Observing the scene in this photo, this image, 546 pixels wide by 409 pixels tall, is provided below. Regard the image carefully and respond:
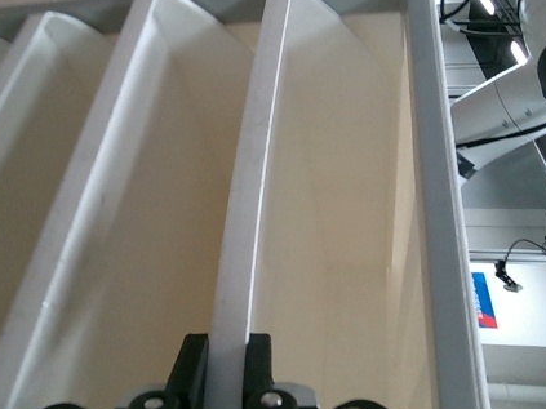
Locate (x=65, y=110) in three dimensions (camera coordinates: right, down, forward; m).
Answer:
(-0.113, -0.051, 0.266)

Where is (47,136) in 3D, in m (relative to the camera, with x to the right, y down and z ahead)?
(-0.117, -0.036, 0.254)

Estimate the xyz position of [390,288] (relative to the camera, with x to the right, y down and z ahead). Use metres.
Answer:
(0.093, 0.067, 0.407)

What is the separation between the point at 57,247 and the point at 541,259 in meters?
2.01

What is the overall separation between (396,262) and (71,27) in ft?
0.83

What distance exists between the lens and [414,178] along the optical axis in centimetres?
18.2

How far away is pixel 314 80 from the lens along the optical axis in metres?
0.26

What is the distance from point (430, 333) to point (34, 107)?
0.705 ft

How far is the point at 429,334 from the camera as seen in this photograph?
14.7cm

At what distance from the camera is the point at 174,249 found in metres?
0.23

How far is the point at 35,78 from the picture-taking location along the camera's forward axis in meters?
0.25

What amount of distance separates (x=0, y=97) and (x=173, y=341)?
0.14 meters

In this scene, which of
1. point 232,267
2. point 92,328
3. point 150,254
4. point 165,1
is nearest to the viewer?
point 232,267

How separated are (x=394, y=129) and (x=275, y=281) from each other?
0.409ft

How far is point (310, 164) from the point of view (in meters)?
0.30

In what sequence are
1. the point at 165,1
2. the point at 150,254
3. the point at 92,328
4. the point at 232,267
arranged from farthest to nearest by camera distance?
the point at 165,1 > the point at 150,254 > the point at 92,328 > the point at 232,267

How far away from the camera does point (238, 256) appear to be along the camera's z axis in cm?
16.1

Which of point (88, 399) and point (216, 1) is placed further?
point (216, 1)

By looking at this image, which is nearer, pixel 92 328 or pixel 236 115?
pixel 92 328

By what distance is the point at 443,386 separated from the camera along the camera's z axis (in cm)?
13.8

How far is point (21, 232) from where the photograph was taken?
9.14 inches

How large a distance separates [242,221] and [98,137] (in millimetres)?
72

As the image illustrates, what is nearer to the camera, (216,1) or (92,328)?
(92,328)
